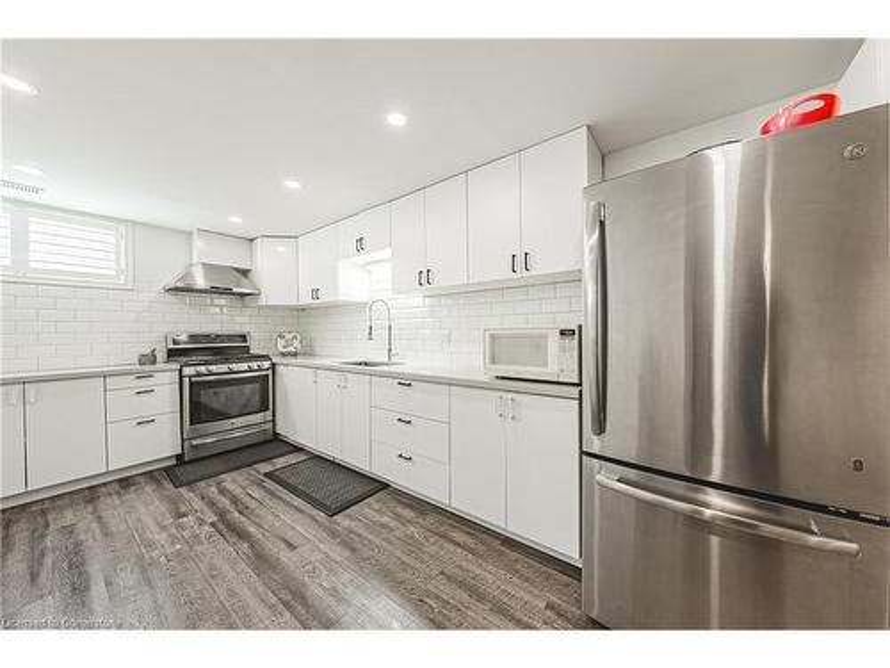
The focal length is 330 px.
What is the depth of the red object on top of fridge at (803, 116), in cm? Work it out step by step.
Edges: (759, 127), (839, 106)
True size ≈ 27.1 cm
Size in the image = √((839 − 759)² + (127 − 106)²) = 83 px
Distance = focal length × true size / size in the image = 330 × 27.1 / 83 = 107.7 cm
